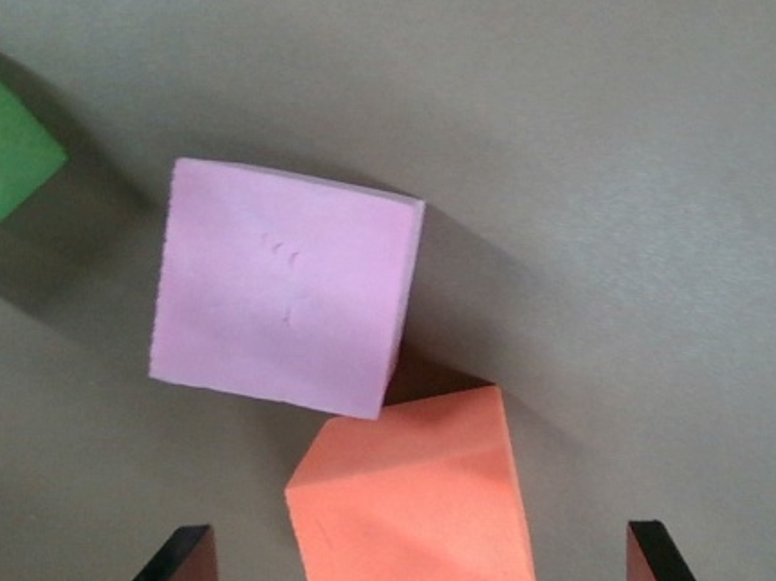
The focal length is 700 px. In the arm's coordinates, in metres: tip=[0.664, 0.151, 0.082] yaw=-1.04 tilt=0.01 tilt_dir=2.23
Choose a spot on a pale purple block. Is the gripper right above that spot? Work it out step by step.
Pale purple block: pixel (287, 267)
Spot straight below the gripper: (429, 485)
Gap right in the picture ≈ -0.035 m
Gap up in the picture ≈ 0.061 m
Picture right, in the arm's axes = (cos(yaw), sin(yaw)) = (cos(-1.04), sin(-1.04)) = (0.506, -0.862)
Picture up, in the arm's axes = (-sin(yaw), cos(yaw)) = (0.862, 0.506)
Move = gap right × picture right + gap up × picture up = -0.035 × (0.506, -0.862) + 0.061 × (0.862, 0.506) = (0.035, 0.061) m
New position = tip + move = (0.664, 0.151) + (0.035, 0.061) = (0.699, 0.212) m
Distance to move = √(0.035² + 0.061²) = 0.070 m
Lined up (within 0.02 m)? 0.070 ≥ 0.02, so no
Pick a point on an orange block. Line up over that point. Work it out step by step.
Orange block: pixel (406, 515)
Spot straight below the gripper: (429, 485)
Gap right in the picture ≈ -0.006 m
Gap up in the picture ≈ -0.008 m
Picture right, in the arm's axes = (cos(yaw), sin(yaw)) = (cos(-1.04), sin(-1.04)) = (0.506, -0.862)
Picture up, in the arm's axes = (-sin(yaw), cos(yaw)) = (0.862, 0.506)
Move = gap right × picture right + gap up × picture up = -0.006 × (0.506, -0.862) + (-0.008) × (0.862, 0.506) = (-0.010, 0.001) m
New position = tip + move = (0.664, 0.151) + (-0.010, 0.001) = (0.654, 0.152) m
Distance to move = √((-0.010)² + 0.001²) = 0.010 m
Lined up before the move (within 0.02 m)? 0.010 < 0.02, so yes
